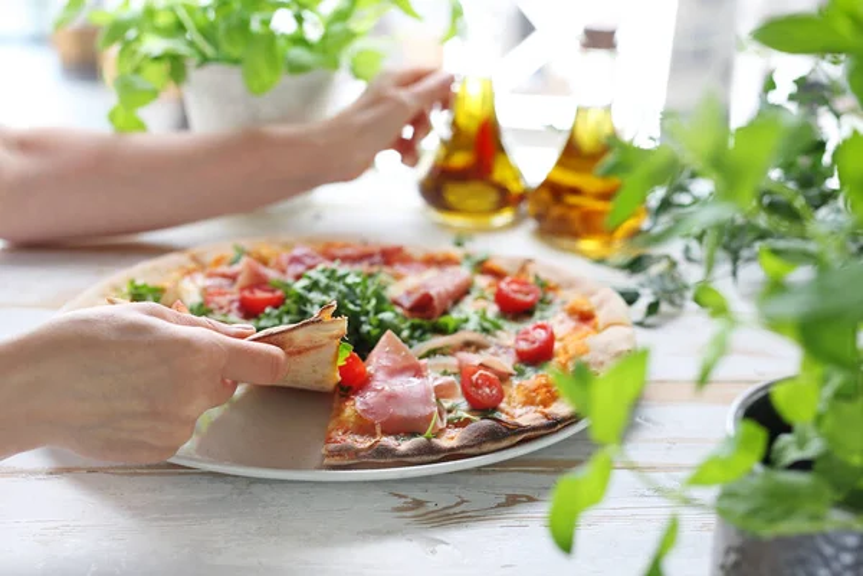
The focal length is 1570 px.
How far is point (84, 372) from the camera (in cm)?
80.9
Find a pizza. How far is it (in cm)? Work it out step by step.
Pixel: (400, 334)
Edges: (76, 300), (603, 369)
Span in pixels = sqrt((603 - 76)**2 + (369 - 300)**2) = 531 px
Physical span ~ 33.5 cm
Distance from the camera = focal length * physical span / span in pixels = 1570 * 33.5 / 531 = 99.0 cm
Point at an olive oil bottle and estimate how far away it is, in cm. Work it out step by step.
Pixel: (577, 163)
Edges: (577, 249), (597, 30)
Span in pixels = sqrt((597 - 577)**2 + (249 - 30)**2) = 220 px
Physical span ~ 16.1 cm
Distance from the camera = focal length * physical span / span in pixels = 1570 * 16.1 / 220 = 114.9 cm
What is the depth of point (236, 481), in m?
0.863
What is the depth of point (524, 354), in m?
0.973
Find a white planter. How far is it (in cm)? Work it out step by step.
Pixel: (246, 108)
Edges: (183, 100), (331, 97)
Span in pixels = sqrt((331 - 183)**2 + (100 - 97)**2) = 148 px
Physical span ~ 11.4 cm
Distance from the camera = focal length * physical span / span in pixels = 1570 * 11.4 / 148 = 120.9 cm
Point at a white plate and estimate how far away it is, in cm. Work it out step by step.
Pixel: (299, 441)
Edges: (196, 435), (581, 429)
Span in pixels = sqrt((581 - 196)**2 + (435 - 429)**2) = 385 px
Physical span ~ 21.7 cm
Distance from the camera = focal length * physical span / span in pixels = 1570 * 21.7 / 385 = 88.5 cm
